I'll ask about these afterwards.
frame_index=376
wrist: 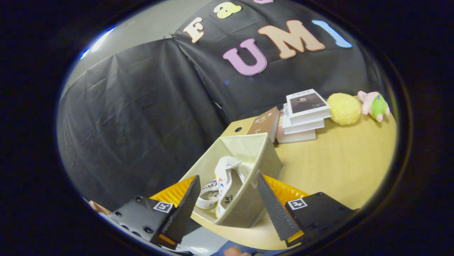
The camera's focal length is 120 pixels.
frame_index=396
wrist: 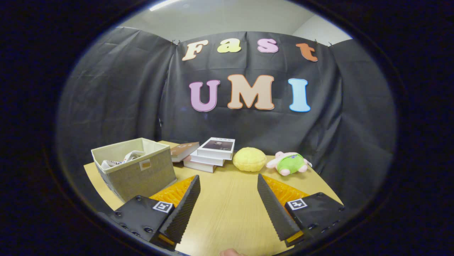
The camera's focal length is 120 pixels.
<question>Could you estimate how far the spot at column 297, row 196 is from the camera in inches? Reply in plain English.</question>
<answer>The camera depth at the spot at column 297, row 196 is 3.1 inches.</answer>
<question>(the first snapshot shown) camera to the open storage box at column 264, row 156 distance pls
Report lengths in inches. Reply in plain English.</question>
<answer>As far as I can tell, the open storage box at column 264, row 156 is 9.8 inches from the camera.</answer>
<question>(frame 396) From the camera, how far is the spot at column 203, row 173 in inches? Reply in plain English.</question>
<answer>The spot at column 203, row 173 has a depth from the camera of 20.6 inches.</answer>
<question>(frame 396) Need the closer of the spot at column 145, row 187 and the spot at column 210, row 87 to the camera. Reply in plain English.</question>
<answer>Of the spot at column 145, row 187 and the spot at column 210, row 87, nearest the camera position is the spot at column 145, row 187.</answer>
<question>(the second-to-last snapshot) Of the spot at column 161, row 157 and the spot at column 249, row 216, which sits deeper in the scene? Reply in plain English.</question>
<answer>Of the pair the spot at column 161, row 157 and the spot at column 249, row 216, the one farther out is the spot at column 161, row 157.</answer>
